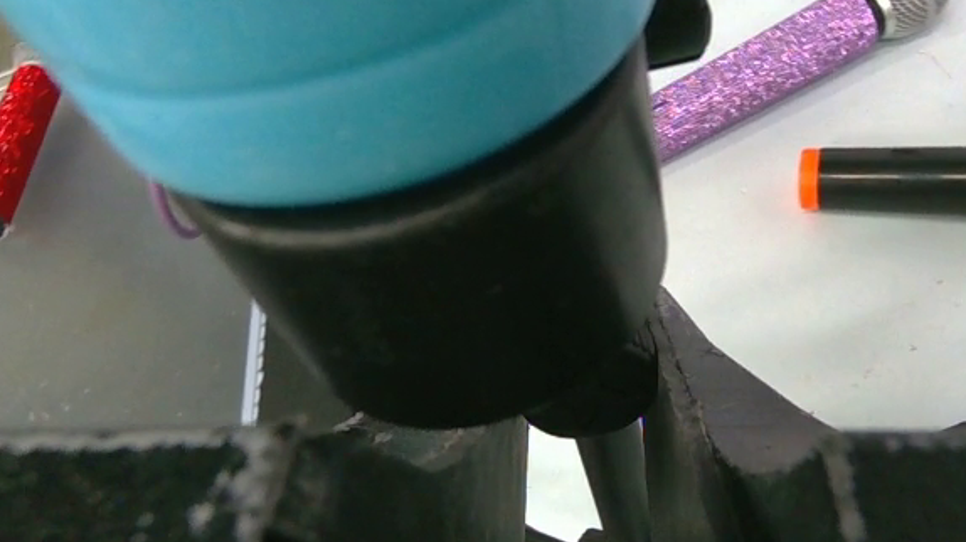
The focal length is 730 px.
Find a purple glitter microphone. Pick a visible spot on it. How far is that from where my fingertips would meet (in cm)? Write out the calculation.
Where the fingertips would meet: at (589, 296), depth ~ 14.9 cm
Purple glitter microphone: at (891, 4), depth ~ 42.0 cm
Ahead = object depth - fingertip depth = 42.0 - 14.9 = 27.1 cm
Right of the fingertips ~ 17.5 cm
Down from the fingertips ~ -13.9 cm
Total distance = sqrt(ahead**2 + right**2 + down**2) = sqrt(27.1**2 + 17.5**2 + (-13.9)**2) = 35.1 cm
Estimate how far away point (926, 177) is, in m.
0.349
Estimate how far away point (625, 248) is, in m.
0.073
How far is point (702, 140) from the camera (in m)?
0.429
